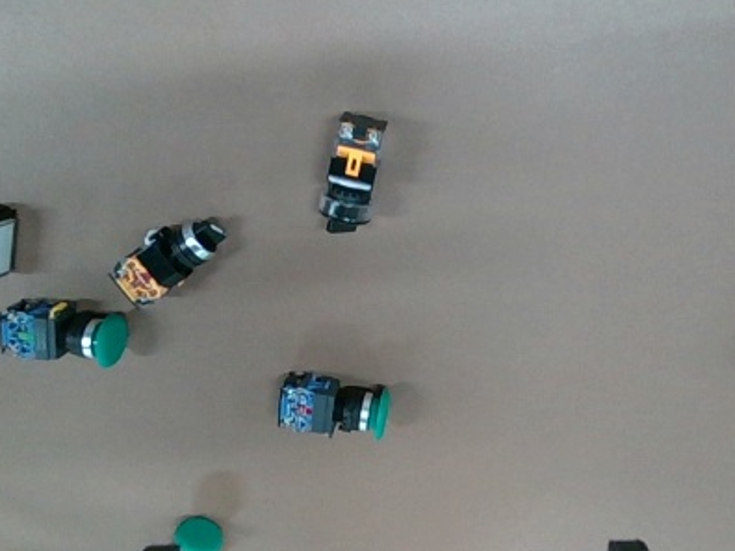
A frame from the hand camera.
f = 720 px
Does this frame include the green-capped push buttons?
yep
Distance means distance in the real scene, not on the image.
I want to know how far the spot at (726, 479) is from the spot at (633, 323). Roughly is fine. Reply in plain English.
Somewhere around 16 cm.
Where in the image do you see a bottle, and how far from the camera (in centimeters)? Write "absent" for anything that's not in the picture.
absent
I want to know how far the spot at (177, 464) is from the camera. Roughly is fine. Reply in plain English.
Somewhere near 59 cm.
